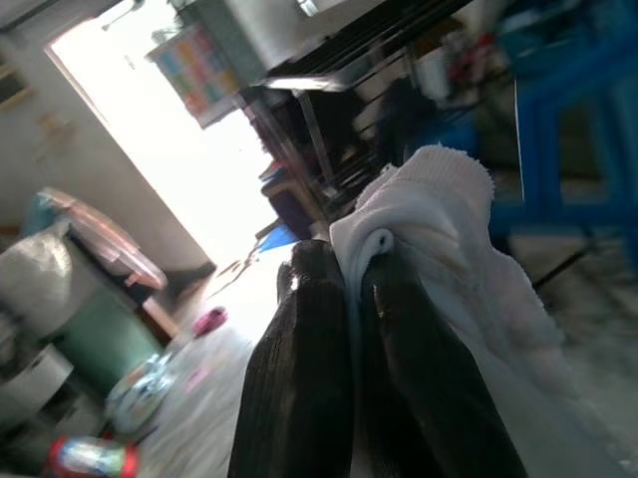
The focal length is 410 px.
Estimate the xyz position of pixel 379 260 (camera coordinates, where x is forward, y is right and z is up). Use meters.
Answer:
(0.083, 0.012, -0.005)

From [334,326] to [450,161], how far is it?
0.204 feet

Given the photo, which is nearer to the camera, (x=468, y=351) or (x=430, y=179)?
(x=468, y=351)

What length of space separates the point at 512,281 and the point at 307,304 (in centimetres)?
8.1

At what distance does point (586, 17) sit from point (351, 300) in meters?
1.338

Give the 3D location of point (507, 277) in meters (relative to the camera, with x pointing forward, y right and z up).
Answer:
(0.120, 0.056, -0.012)

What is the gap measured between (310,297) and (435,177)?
5.4 cm

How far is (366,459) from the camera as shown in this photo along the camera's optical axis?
0.070 meters

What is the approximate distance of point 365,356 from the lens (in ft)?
0.229

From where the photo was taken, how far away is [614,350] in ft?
2.841

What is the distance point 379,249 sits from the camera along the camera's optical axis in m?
0.088

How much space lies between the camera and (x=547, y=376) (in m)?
0.116

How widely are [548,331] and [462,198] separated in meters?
0.053

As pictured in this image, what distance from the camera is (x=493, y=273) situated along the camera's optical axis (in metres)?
0.119

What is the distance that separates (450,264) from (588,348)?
1006mm

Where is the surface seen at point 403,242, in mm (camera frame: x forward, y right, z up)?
(99, 20, -1)

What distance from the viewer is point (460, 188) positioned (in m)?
0.104

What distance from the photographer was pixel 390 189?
0.330 feet

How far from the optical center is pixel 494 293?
118mm
